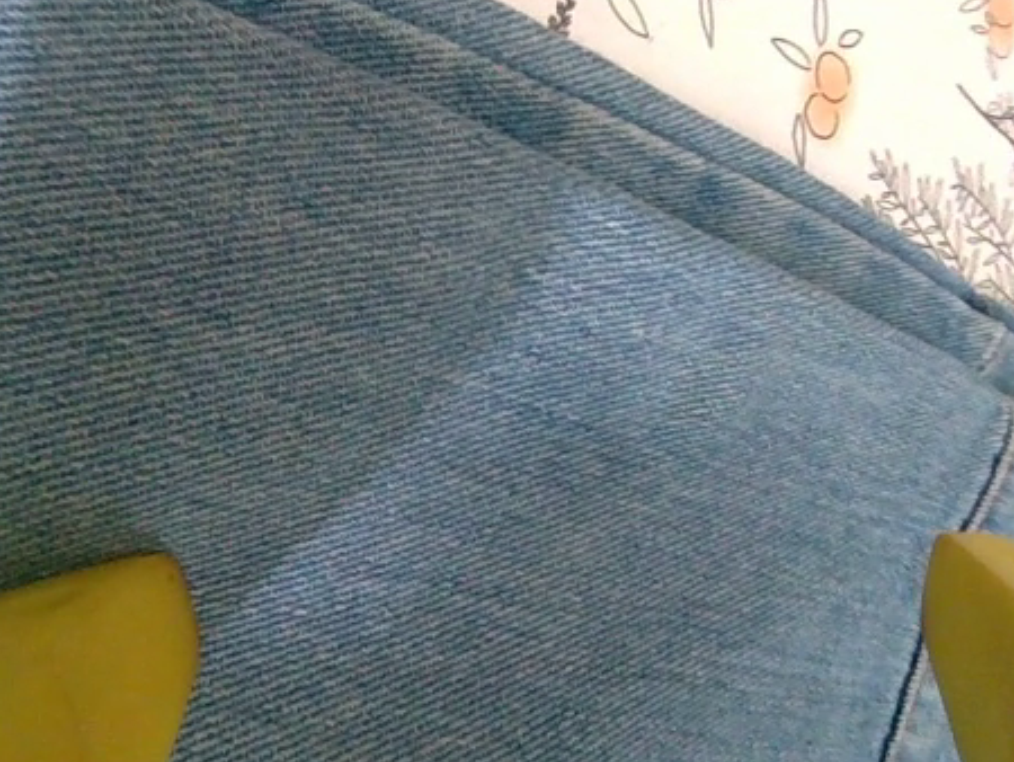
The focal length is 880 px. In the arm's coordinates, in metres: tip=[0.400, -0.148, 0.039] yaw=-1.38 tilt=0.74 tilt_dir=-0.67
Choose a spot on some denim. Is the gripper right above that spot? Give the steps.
Denim: pixel (548, 433)
Spot straight below the gripper: (443, 535)
Error right in the picture: about 0.016 m
Error up in the picture: about 0.012 m
Picture right, in the arm's axes = (cos(yaw), sin(yaw)) = (cos(-1.38), sin(-1.38)) = (0.190, -0.982)
Picture up, in the arm's axes = (-sin(yaw), cos(yaw)) = (0.982, 0.190)
Move = error right * picture right + error up * picture up = 0.016 * (0.190, -0.982) + 0.012 * (0.982, 0.190) = (0.015, -0.013) m
Target = tip + move = (0.400, -0.148) + (0.015, -0.013) = (0.415, -0.161) m
Length of the move = sqrt(0.015^2 + (-0.013)^2) = 0.01985 m
Lined up (within 0.02 m)? 0.01985 < 0.02, so yes
